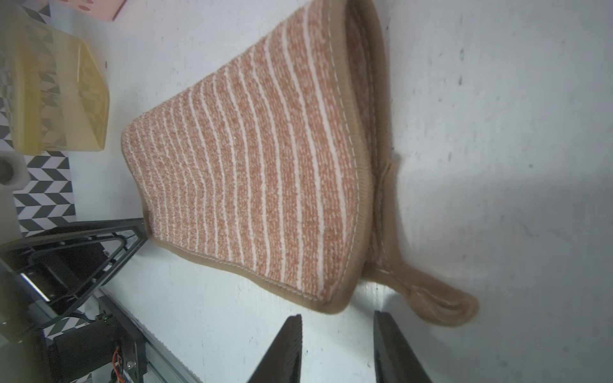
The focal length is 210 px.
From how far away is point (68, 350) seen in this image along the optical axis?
0.288m

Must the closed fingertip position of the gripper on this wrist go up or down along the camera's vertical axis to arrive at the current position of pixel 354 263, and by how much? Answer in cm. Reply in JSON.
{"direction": "up", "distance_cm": 2.4}

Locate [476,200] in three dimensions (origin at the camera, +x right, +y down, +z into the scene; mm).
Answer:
(57, 1, 75)

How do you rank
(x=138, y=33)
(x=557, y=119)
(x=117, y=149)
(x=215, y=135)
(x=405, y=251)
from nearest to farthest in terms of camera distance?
1. (x=557, y=119)
2. (x=405, y=251)
3. (x=215, y=135)
4. (x=138, y=33)
5. (x=117, y=149)

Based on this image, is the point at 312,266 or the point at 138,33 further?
the point at 138,33

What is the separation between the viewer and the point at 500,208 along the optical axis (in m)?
0.072

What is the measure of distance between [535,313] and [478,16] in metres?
0.093

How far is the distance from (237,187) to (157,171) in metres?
0.106

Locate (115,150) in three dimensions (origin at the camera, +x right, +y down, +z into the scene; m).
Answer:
(-0.262, -0.056, 0.283)

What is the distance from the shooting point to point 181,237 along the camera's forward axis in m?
0.179

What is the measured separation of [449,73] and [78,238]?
0.301m

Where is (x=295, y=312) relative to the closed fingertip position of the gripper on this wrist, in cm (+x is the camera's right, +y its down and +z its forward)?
(-1.1, 1.3, 3.1)

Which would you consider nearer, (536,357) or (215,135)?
(536,357)

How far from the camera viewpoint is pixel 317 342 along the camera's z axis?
0.394 ft

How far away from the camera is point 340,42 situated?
7.8 centimetres

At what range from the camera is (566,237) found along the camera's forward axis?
0.211 ft

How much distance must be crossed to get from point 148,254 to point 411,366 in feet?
0.937

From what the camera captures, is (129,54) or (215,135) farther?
(129,54)

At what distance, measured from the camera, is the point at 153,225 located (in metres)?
0.211

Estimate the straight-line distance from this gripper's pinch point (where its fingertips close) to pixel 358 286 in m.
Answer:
0.024

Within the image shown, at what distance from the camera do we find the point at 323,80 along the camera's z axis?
84mm

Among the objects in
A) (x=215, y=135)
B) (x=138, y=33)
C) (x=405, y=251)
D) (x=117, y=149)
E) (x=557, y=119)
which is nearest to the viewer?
(x=557, y=119)

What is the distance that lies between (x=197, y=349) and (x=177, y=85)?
0.724 ft

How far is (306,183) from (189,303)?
0.182 m

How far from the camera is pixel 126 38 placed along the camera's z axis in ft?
0.757

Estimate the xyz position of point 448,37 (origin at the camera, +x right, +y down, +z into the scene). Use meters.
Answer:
(0.048, -0.052, 0.076)

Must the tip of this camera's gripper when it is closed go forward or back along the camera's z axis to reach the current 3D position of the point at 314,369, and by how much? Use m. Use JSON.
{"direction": "forward", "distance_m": 0.026}
